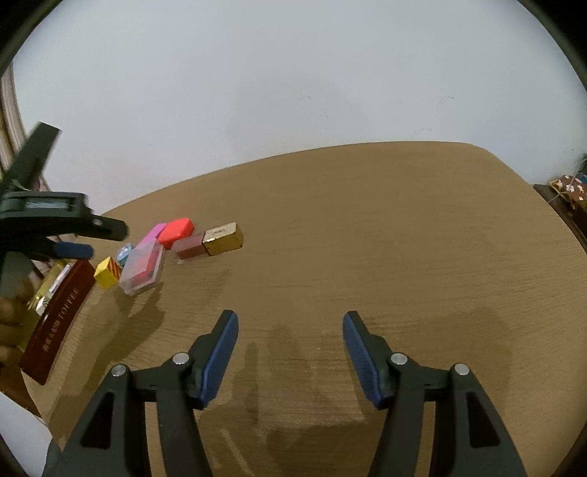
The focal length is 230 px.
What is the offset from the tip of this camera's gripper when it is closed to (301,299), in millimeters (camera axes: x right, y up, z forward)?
(2, 0, 38)

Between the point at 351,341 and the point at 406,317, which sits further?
the point at 406,317

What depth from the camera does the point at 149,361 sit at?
14.5 centimetres

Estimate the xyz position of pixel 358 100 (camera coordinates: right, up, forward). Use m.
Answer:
(0.118, 0.282, 0.347)

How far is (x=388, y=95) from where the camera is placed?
32.9 centimetres

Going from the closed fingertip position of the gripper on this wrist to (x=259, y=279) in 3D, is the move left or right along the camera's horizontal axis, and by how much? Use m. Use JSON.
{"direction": "left", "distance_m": 0.033}

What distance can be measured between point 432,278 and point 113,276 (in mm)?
371

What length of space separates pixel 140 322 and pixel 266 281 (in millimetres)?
139

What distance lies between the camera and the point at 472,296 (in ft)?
0.426

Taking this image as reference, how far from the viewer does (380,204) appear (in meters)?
0.233

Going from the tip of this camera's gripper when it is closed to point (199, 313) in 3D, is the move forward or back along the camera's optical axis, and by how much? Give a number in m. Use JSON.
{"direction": "forward", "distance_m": 0.047}

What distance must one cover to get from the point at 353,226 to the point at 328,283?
0.072 meters

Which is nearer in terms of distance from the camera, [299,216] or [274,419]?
[274,419]

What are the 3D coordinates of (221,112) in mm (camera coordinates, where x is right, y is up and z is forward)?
(-152, 282, 381)

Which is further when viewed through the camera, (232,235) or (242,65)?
(242,65)

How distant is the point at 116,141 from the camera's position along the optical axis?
1.346 feet

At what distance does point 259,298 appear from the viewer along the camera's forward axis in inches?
6.92

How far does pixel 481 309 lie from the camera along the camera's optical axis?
12.0 centimetres

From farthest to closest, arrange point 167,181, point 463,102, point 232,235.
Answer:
point 167,181 → point 463,102 → point 232,235

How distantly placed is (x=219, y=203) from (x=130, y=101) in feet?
1.308

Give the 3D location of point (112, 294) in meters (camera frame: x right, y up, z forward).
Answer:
(-0.246, -0.059, 0.224)

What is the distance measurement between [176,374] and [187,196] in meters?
0.386

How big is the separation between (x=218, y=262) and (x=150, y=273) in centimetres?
9.2

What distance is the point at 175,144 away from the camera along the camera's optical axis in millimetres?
430

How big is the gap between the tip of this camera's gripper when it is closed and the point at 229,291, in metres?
0.084

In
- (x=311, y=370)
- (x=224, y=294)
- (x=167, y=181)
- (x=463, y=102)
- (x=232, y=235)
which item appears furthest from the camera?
(x=167, y=181)

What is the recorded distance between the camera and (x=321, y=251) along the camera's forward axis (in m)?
0.200
